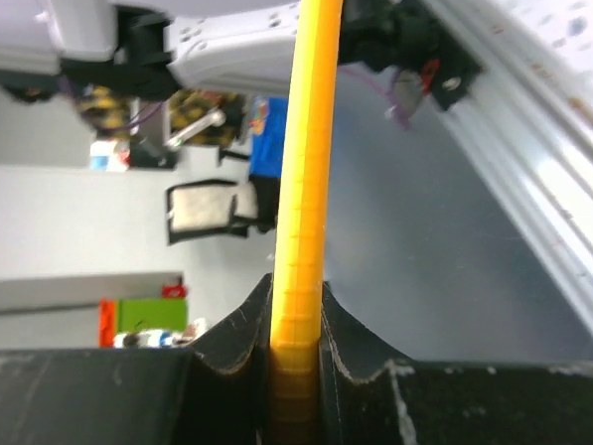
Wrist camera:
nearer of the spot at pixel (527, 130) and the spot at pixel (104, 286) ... The spot at pixel (527, 130).
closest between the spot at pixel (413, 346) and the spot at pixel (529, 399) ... The spot at pixel (529, 399).
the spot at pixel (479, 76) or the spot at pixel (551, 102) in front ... The spot at pixel (551, 102).
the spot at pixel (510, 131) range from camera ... 40.7cm.
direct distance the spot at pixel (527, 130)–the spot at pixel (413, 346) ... 32.0cm.
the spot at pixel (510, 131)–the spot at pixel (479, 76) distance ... 8.2cm.
